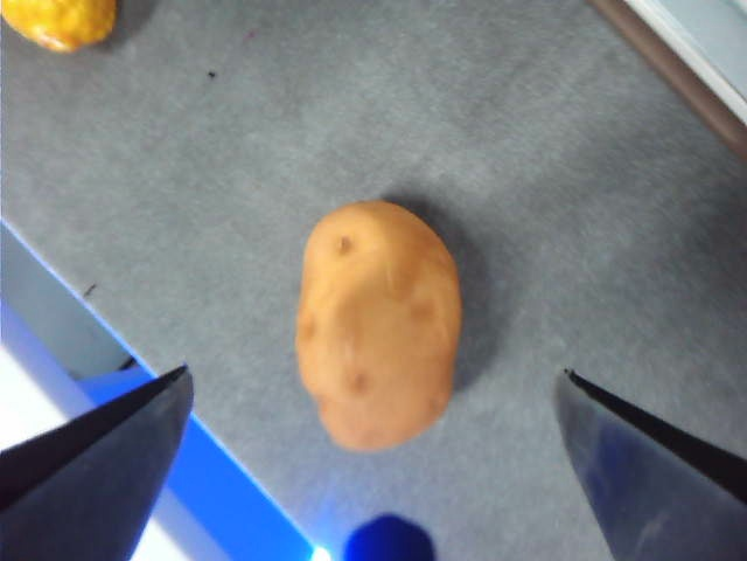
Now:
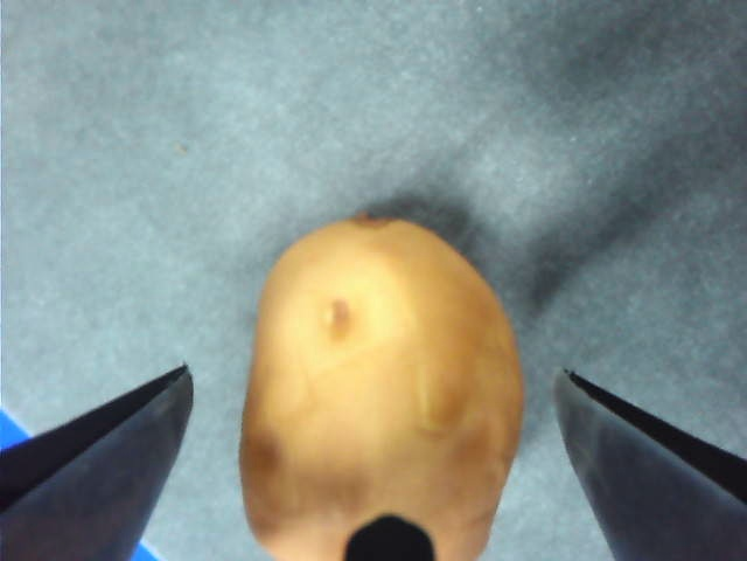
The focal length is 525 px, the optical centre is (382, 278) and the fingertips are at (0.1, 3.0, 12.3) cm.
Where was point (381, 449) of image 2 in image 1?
[368, 307]
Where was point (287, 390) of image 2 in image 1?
[319, 287]
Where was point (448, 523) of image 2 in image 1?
[412, 352]
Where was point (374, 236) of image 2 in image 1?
[364, 206]
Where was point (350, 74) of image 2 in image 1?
[348, 131]
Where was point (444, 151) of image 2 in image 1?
[407, 168]
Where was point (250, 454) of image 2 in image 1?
[301, 331]
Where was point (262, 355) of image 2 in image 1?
[306, 274]
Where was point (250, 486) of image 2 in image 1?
[302, 351]
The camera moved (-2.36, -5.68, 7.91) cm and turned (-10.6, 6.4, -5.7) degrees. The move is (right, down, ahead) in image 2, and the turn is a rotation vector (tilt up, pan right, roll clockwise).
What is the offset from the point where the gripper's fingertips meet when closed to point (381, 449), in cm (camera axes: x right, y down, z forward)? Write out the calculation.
Same point in image 1: (368, 307)
Lens distortion: small
With the camera's turn undone = (368, 307) rotated by (10.6, -6.4, 5.7) degrees = (311, 205)
Shift in y = 205 - 449 = -244 px
Pixels from centre = 205 - 278 = -73 px
Depth = (focal length × move down - pixels from centre × move ahead) / shift = (525 × (-5.68) - (-73) × 7.91) / (-244) = (-2982 - (-577.43)) / (-244) = -2404.57 / (-244) = 9.9 cm
Right of the camera = (x - centre x) × depth / focal length = (381 - 382) × 9.9 / 525 = 0.0 cm
Down from the camera = (y - centre y) × depth / focal length = (449 - 278) × 9.9 / 525 = 3.2 cm
From the fingertips = (right, down, depth) - fingertips = (0.0, 3.2, 9.9) - (0.1, 3.0, 12.3) = (-0.1, 0.2, -2.4) cm
Between the fingers? yes
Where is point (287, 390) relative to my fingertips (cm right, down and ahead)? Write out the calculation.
Same point in image 1: (319, 287)
Lens distortion: small
With the camera's turn undone = (319, 287) rotated by (10.6, -6.4, 5.7) degrees = (261, 179)
Shift in y = 179 - 390 = -211 px
Pixels from centre = 179 - 278 = -99 px
Depth = (focal length × move down - pixels from centre × move ahead) / shift = (525 × (-5.68) - (-99) × 7.91) / (-211) = (-2982 - (-783.09)) / (-211) = -2198.91 / (-211) = 10.4 cm
Right of the camera = (x - centre x) × depth / focal length = (287 - 382) × 10.4 / 525 = -1.9 cm
Down from the camera = (y - centre y) × depth / focal length = (390 - 278) × 10.4 / 525 = 2.2 cm
From the fingertips = (right, down, depth) - fingertips = (-1.9, 2.2, 10.4) - (0.1, 3.0, 12.3) = (-2.0, -0.8, -1.9) cm
Between the fingers? maybe
